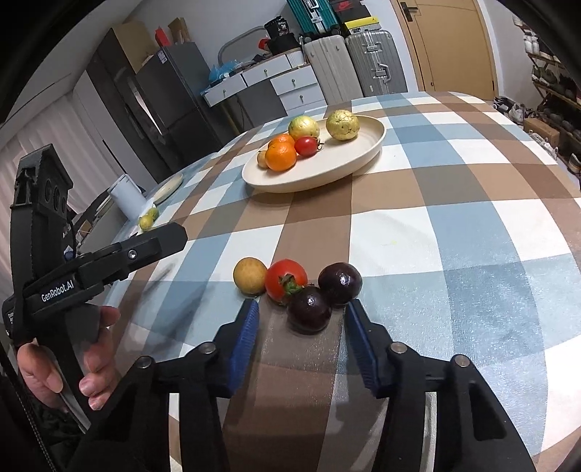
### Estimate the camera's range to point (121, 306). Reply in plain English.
The distance between the lens and point (121, 306) is 24.4 cm.

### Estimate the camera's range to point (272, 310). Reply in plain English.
The distance between the lens and point (272, 310) is 15.4 cm.

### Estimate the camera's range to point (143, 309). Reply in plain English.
The distance between the lens and point (143, 309) is 21.6 cm.

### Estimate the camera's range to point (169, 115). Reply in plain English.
The distance between the lens and point (169, 115) is 167.1 cm.

